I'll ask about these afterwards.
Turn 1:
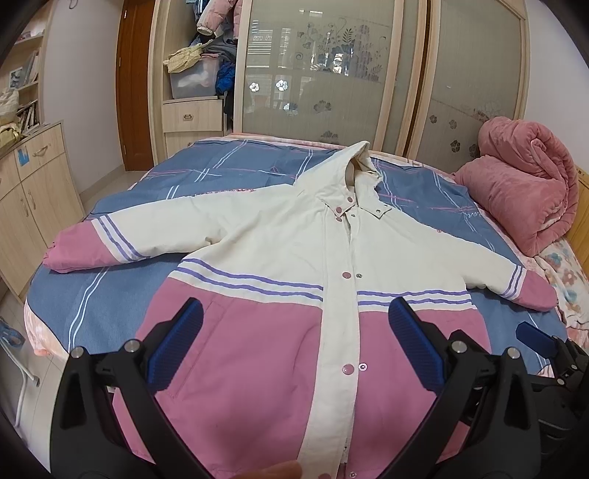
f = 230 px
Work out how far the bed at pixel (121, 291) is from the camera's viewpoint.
274 millimetres
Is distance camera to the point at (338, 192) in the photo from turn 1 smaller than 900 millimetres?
yes
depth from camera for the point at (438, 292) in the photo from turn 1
338 millimetres
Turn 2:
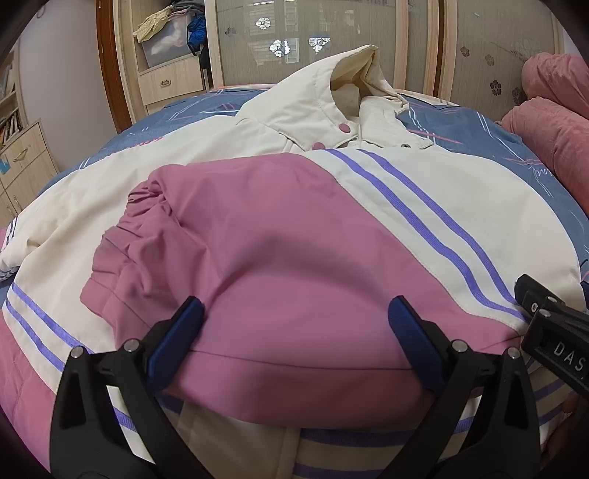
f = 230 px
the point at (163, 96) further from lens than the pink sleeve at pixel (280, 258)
yes
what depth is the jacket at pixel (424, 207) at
137 millimetres
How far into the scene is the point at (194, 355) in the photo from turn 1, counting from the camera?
218 millimetres
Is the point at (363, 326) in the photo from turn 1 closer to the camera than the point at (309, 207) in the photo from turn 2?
no
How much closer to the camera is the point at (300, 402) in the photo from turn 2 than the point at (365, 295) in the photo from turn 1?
267 millimetres
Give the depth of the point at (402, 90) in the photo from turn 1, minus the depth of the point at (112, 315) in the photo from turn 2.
862 millimetres
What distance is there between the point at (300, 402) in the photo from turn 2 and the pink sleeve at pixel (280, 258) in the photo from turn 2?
72 millimetres
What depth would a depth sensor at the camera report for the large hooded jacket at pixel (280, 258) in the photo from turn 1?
388 millimetres
